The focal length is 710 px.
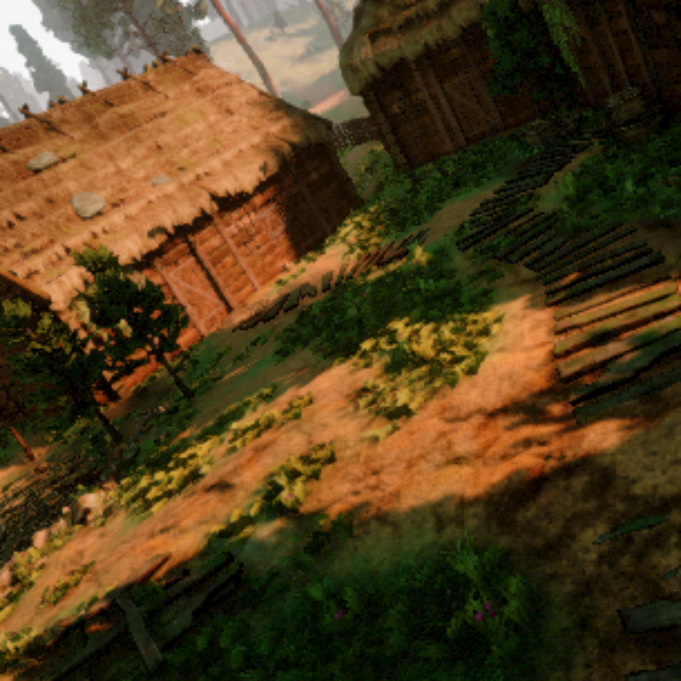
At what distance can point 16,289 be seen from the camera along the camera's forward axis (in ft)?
62.4

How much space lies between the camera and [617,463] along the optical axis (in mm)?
5429

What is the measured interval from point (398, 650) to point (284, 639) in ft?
4.15

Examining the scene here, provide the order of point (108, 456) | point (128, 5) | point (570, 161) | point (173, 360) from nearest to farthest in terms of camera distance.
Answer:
point (570, 161)
point (108, 456)
point (173, 360)
point (128, 5)

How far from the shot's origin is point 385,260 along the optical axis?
17.1 metres

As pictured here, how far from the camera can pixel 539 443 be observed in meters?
6.45

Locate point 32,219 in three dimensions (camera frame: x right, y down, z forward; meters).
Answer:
(-8.26, -3.34, 20.63)

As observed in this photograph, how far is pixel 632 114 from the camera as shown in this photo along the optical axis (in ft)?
43.9

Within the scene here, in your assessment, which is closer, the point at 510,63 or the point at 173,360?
the point at 510,63

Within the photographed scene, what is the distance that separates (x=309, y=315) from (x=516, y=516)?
1098 cm

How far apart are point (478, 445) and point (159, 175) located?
17986 mm

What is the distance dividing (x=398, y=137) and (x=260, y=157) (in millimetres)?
4619

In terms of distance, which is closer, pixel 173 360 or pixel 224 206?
pixel 173 360

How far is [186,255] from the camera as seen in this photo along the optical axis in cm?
2225

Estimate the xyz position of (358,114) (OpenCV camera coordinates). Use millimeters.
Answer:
(1508, -16412, 51468)

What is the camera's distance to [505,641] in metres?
4.39

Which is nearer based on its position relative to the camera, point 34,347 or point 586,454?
point 586,454

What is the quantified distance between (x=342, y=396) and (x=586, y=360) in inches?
149

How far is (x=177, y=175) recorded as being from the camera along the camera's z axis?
2278 centimetres

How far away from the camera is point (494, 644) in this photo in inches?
173

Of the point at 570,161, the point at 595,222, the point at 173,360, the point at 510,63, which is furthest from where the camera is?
the point at 173,360

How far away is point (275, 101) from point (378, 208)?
7.21m

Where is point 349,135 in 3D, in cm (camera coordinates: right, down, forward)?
(61, -1050, 3623)
